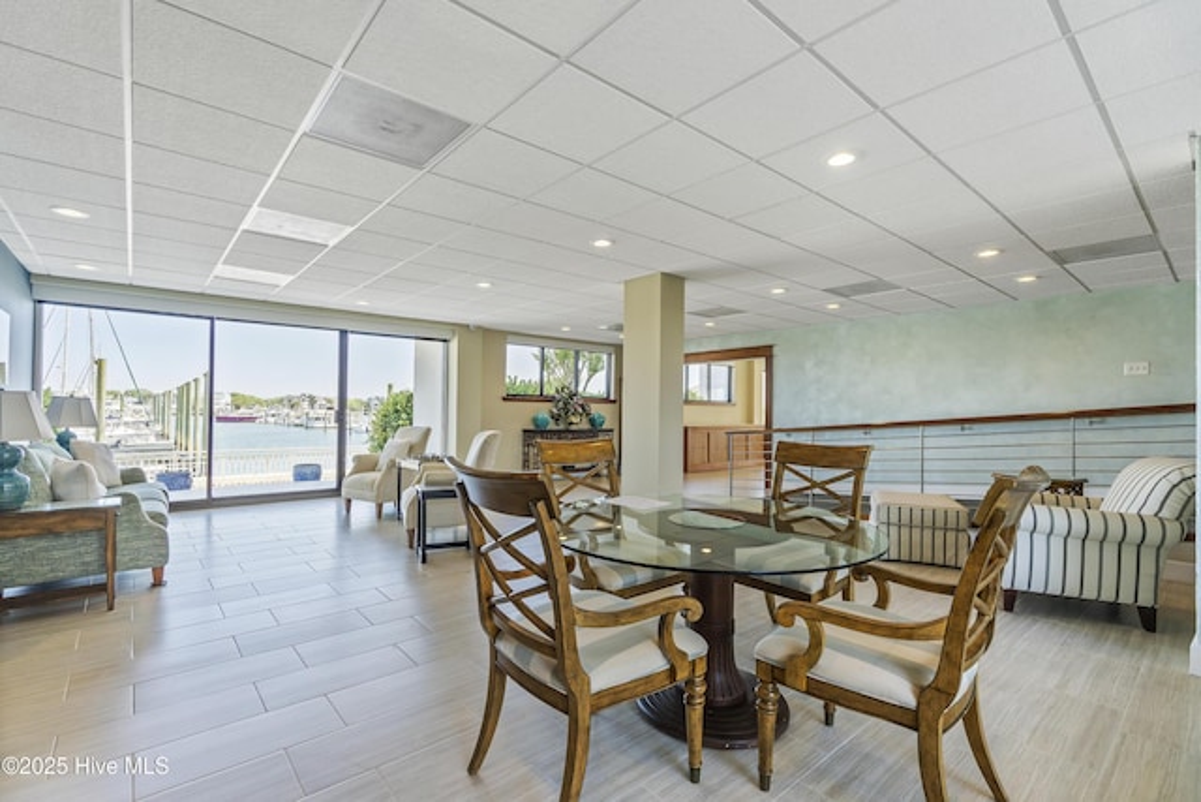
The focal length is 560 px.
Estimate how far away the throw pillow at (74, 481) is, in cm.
358.4
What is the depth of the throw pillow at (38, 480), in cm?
348.0
